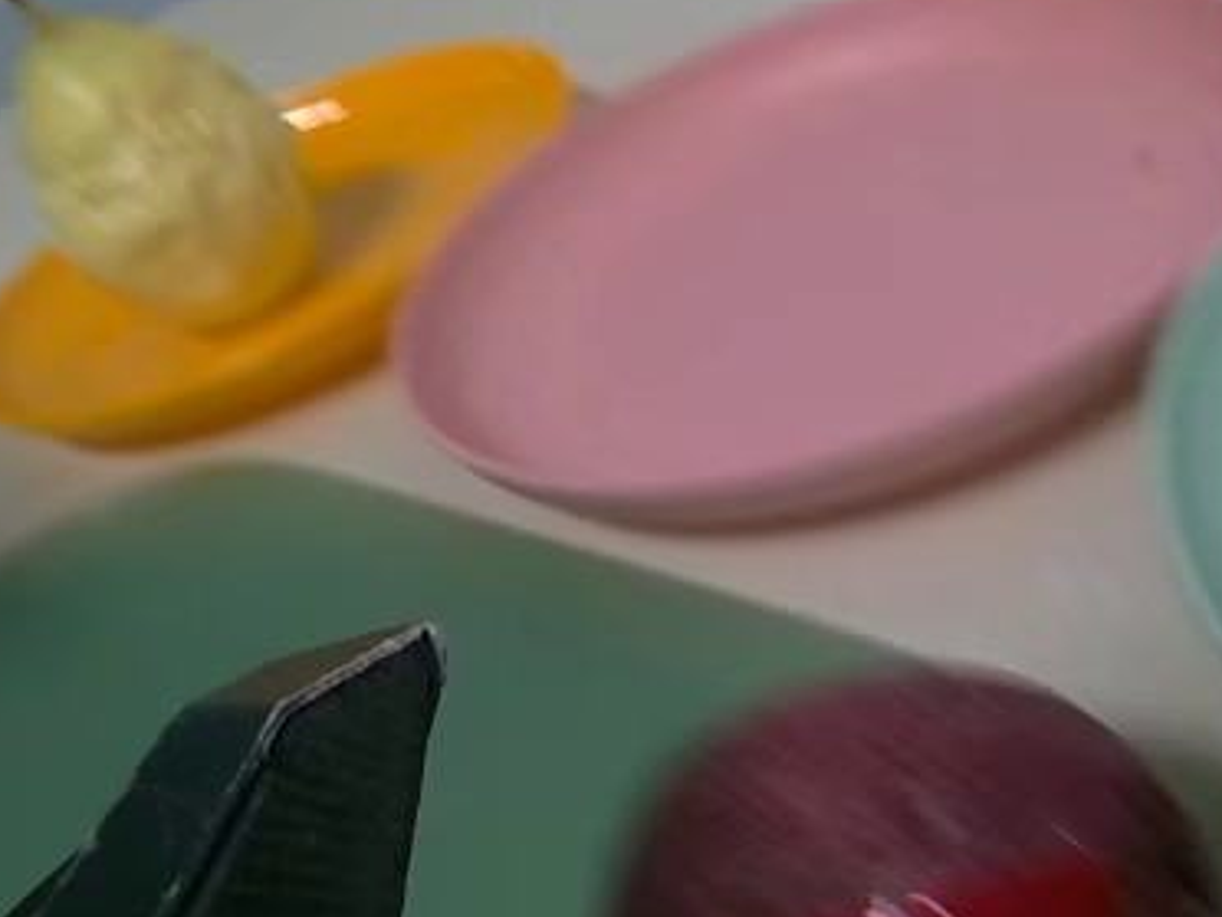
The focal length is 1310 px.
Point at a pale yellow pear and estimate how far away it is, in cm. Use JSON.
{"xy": [165, 169], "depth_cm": 33.0}
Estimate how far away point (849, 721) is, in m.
0.125
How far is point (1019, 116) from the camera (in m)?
0.307
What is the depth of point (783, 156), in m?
0.339
